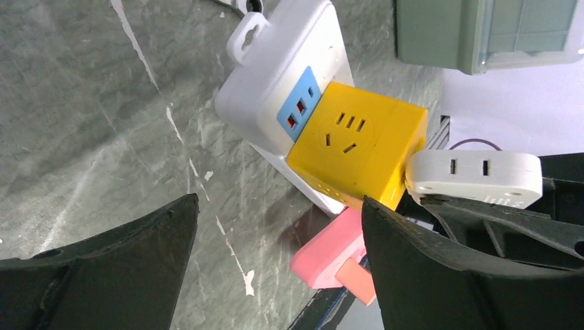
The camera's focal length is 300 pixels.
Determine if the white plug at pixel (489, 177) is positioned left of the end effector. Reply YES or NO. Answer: NO
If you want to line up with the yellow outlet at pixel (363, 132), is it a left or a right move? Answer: right
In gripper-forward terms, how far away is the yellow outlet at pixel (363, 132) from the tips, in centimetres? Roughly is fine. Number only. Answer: 3
